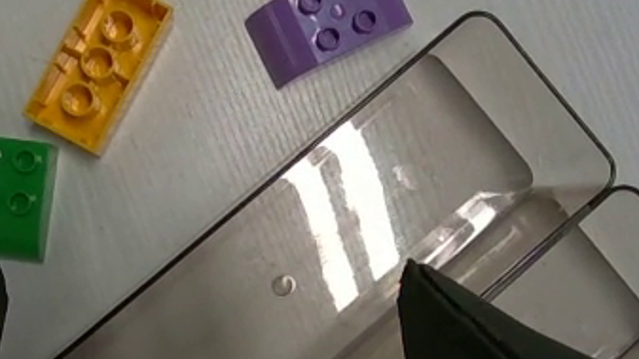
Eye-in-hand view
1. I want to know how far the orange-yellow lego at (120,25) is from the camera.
0.30 metres
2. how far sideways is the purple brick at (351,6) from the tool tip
0.05 metres right
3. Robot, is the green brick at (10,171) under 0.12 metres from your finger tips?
No
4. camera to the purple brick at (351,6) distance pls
0.29 metres
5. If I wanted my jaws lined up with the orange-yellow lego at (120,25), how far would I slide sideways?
0.04 metres left
